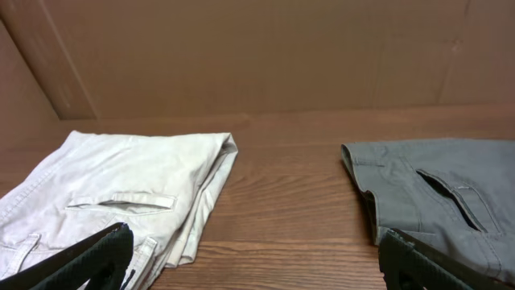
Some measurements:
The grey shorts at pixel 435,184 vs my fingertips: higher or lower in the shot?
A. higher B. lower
A
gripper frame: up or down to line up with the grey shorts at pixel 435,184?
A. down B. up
A
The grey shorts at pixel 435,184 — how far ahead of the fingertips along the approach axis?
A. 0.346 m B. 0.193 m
B
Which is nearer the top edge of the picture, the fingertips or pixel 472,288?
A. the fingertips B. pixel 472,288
A
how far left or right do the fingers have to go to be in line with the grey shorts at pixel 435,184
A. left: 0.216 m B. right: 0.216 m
B
